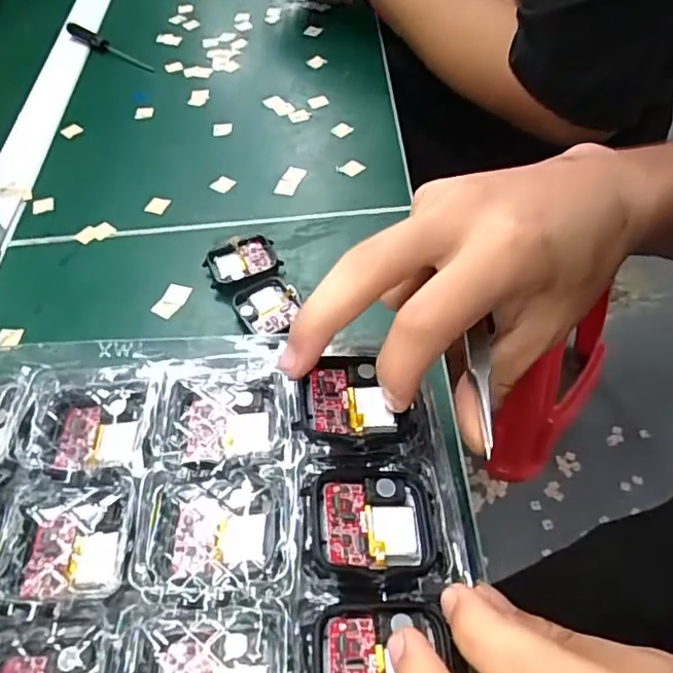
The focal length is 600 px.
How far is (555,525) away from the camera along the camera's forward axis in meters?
0.992

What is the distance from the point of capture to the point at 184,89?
560 mm

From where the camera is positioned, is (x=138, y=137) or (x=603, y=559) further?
(x=138, y=137)

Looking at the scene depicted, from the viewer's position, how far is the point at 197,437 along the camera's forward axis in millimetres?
243

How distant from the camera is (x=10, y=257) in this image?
427 millimetres

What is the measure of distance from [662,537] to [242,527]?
328mm

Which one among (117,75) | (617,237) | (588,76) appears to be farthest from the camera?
(117,75)

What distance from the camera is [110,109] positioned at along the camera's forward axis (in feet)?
1.797

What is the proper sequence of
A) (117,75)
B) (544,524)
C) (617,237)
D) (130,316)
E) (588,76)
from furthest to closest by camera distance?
(544,524), (117,75), (588,76), (130,316), (617,237)

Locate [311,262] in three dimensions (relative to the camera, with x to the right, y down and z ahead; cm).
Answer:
(-1.7, -5.0, 40.6)

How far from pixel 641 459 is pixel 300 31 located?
2.967 ft

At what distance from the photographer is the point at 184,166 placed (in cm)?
48.5

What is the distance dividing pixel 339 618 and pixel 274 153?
1.271 ft

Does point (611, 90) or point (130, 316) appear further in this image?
point (611, 90)

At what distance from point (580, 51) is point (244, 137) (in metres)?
0.269

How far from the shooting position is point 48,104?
63.6cm

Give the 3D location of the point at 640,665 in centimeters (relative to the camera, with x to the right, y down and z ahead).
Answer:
(9.1, 9.8, 17.9)

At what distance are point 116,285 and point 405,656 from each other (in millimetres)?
316

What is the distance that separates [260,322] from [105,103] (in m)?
0.326

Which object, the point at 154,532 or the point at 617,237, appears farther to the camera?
the point at 617,237

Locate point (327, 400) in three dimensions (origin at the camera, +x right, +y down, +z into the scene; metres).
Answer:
(-0.003, 0.025, 0.238)

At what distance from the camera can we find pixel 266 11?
654mm

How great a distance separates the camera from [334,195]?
0.450 meters
